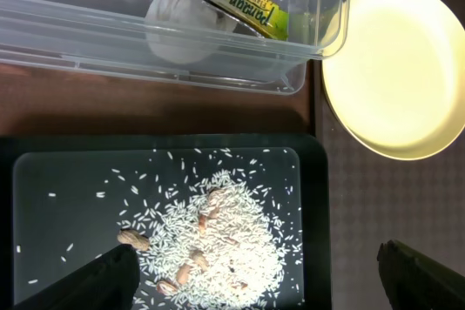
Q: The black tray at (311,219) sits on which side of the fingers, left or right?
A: Right, as far as I can tell.
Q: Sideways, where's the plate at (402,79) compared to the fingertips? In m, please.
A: That's 0.162 metres right.
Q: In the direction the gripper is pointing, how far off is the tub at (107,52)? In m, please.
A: Roughly 0.164 metres.
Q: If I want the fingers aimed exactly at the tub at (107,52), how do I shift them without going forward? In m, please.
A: The move is 0.117 metres left and 0.049 metres up.
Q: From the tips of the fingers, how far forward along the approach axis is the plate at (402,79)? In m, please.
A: 0.247 metres ahead.
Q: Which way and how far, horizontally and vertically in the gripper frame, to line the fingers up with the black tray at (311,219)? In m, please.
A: Aligning the claw with the black tray at (311,219) in the gripper frame takes 0.054 metres right and 0.102 metres down.
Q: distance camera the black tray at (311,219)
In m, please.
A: Close to 0.274 metres.
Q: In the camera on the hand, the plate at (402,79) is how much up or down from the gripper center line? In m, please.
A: Should be 0.013 metres up.
